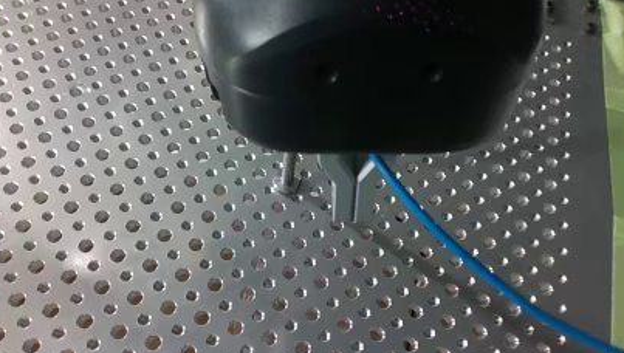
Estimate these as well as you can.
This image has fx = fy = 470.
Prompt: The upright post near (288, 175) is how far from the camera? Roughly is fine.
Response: 301 millimetres

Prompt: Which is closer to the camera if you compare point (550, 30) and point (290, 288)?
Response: point (290, 288)

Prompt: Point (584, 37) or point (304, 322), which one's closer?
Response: point (304, 322)

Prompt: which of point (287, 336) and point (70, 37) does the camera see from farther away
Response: point (70, 37)

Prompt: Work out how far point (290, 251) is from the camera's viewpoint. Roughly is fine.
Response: 294 millimetres

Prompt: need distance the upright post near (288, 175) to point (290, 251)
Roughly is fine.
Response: 48 millimetres

